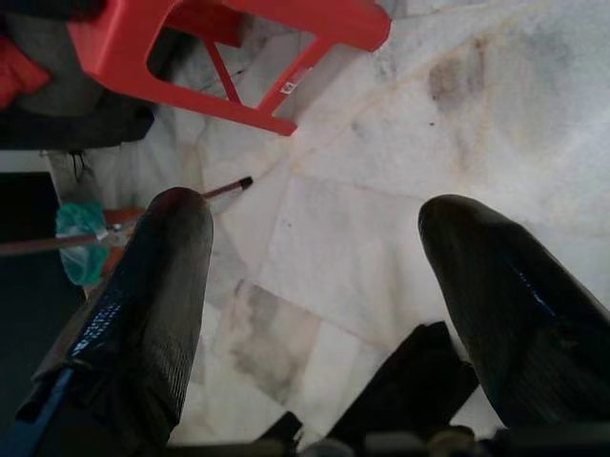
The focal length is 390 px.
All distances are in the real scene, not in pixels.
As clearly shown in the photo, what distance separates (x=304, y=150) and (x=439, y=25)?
1.217 feet

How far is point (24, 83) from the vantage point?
0.989 meters

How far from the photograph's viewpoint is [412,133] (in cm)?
71.2

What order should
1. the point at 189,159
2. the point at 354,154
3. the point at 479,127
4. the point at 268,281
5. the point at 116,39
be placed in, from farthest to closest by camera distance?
the point at 189,159 → the point at 268,281 → the point at 354,154 → the point at 479,127 → the point at 116,39

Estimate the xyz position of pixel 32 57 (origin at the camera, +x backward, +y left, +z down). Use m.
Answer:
(-0.943, 0.673, -0.411)

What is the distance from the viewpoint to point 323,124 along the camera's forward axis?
852 millimetres

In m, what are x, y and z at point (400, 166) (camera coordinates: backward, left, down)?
(-0.726, -0.175, -0.111)

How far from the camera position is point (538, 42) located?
1.919ft

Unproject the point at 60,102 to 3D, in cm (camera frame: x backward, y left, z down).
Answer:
(-110.5, 71.0, -35.4)

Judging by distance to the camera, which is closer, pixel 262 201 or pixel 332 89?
pixel 332 89

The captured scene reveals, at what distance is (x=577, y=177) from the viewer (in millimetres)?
557

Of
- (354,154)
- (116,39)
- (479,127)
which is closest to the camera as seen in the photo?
(116,39)

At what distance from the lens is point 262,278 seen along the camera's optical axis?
1.022 metres

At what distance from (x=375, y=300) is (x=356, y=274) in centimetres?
6.5

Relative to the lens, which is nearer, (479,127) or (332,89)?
(479,127)

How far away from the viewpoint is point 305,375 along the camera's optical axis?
2.951ft

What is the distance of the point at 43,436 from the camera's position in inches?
2.56

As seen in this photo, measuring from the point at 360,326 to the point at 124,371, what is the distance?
0.748 m

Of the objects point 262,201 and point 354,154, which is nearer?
point 354,154

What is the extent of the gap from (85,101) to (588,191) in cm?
125.8

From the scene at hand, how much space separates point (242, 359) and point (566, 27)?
1.030 metres

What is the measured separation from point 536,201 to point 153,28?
60.9 cm

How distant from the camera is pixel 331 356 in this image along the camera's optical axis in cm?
84.3
